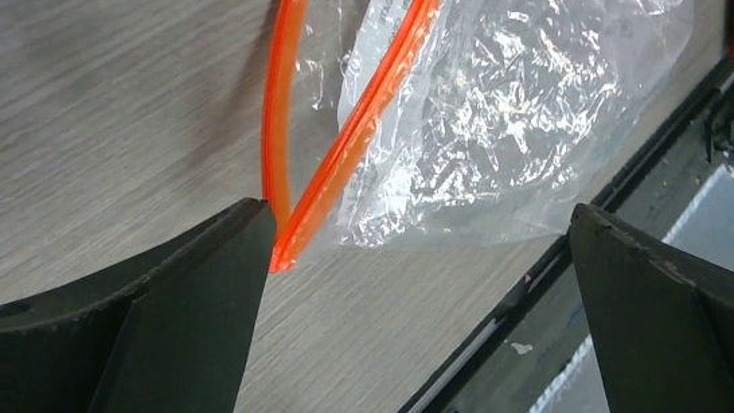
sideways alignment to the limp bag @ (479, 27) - Right by 3.1 cm.
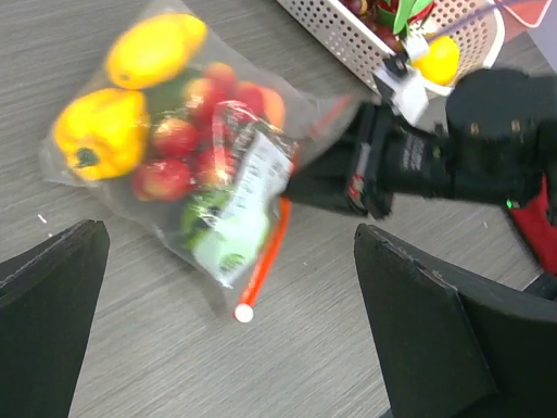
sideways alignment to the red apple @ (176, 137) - Left by 5.0 cm.
